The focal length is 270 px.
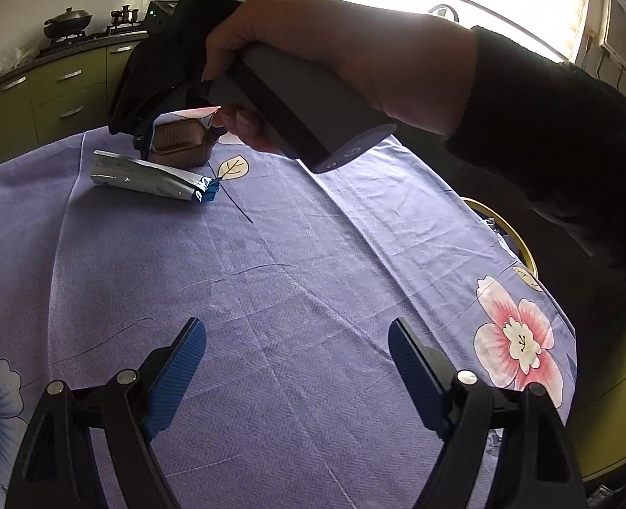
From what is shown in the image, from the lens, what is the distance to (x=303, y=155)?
0.343 feet

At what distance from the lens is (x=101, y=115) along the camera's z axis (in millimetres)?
1053

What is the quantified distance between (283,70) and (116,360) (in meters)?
0.164

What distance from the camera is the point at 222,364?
0.436 ft

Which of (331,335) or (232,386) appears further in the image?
(331,335)

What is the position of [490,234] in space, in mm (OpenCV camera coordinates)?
(245, -27, 318)

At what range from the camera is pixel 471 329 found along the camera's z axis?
0.198 m

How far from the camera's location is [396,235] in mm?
253

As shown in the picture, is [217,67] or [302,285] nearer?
[217,67]

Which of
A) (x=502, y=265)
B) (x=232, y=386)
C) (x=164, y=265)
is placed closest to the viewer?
(x=232, y=386)

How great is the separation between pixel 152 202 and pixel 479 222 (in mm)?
391

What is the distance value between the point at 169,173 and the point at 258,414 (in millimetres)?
190

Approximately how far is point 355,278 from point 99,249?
19.2 centimetres

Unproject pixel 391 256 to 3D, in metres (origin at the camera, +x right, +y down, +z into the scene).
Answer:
(0.069, 0.002, 0.230)

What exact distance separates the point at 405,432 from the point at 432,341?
0.238 ft

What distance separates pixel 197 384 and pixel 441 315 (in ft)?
0.598

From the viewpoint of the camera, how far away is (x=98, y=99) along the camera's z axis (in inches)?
38.21

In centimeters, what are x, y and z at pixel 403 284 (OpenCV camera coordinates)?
(7.3, 2.4, 21.1)

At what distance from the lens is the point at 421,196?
12.90 inches

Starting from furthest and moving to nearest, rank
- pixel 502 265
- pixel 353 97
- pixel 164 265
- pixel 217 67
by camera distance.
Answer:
pixel 502 265
pixel 164 265
pixel 217 67
pixel 353 97

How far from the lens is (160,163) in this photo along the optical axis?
0.216 metres

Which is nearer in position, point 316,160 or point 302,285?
point 316,160

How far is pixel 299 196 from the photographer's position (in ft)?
0.829
